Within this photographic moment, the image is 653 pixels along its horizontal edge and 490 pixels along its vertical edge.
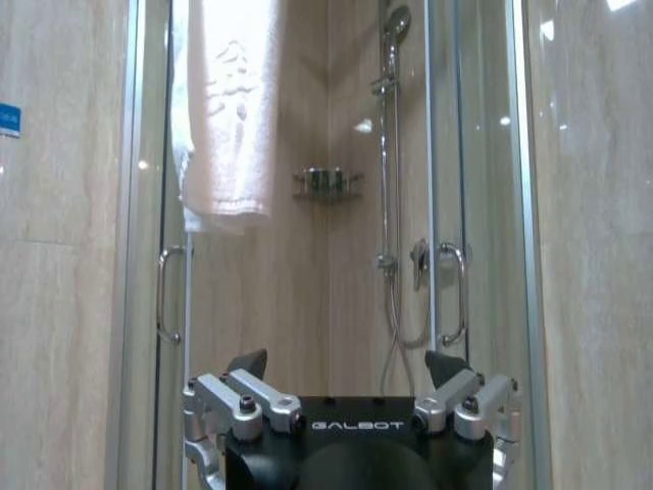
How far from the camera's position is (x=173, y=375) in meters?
0.705

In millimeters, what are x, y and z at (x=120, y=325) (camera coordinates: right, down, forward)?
(-621, 172, 981)

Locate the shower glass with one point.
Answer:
(479, 184)

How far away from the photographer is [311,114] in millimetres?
1535

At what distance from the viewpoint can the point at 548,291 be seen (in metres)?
0.887

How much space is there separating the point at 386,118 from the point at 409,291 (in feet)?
1.741

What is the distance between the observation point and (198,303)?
46.20 inches

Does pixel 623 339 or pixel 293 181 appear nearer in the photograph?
pixel 623 339

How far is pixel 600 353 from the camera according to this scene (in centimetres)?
80.4

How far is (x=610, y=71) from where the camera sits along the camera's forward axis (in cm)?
80.9

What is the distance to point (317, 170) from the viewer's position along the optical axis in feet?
4.856

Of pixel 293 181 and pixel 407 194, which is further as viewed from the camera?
pixel 293 181

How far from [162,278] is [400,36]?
112.0cm

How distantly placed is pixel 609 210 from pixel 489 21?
0.527 meters

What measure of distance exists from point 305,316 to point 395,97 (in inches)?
30.79

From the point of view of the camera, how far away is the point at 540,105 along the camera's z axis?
0.915m

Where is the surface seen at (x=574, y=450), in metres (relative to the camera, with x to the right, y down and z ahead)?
(0.620, 0.384, 0.829)

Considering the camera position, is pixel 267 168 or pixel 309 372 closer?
pixel 267 168
